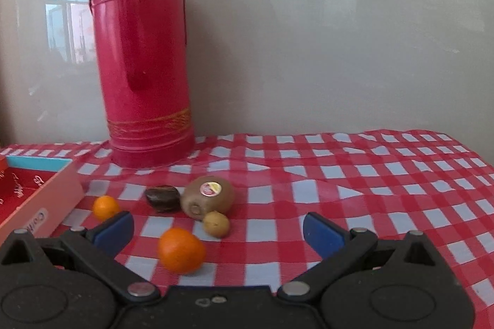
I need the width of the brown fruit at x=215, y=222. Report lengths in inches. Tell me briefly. The brown fruit at x=215, y=222 has a width of 1.1 in.
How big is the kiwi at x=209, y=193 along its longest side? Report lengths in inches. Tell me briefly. Lengthwise, the kiwi at x=209, y=193 comes in at around 2.3 in.
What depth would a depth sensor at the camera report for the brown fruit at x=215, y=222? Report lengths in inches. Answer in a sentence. In camera coordinates, the brown fruit at x=215, y=222 has a depth of 9.5 in.
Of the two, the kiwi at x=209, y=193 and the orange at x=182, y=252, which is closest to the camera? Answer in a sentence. Of the orange at x=182, y=252 and the kiwi at x=209, y=193, the one nearer the lens is the orange.
